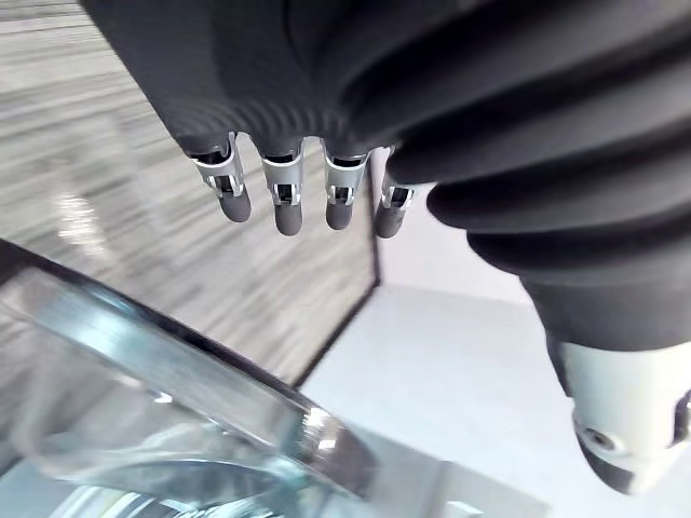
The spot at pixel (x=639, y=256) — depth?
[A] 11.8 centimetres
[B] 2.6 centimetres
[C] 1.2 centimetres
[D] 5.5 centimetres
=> D
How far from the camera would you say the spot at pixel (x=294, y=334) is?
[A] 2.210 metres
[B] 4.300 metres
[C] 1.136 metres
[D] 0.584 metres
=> C
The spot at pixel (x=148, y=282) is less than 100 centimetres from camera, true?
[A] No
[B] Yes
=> B
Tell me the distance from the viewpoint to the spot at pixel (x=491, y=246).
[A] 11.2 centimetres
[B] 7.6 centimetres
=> B
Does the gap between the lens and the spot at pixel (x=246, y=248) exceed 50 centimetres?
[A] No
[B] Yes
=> B
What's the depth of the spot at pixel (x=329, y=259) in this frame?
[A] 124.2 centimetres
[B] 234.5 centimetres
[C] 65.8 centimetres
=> A
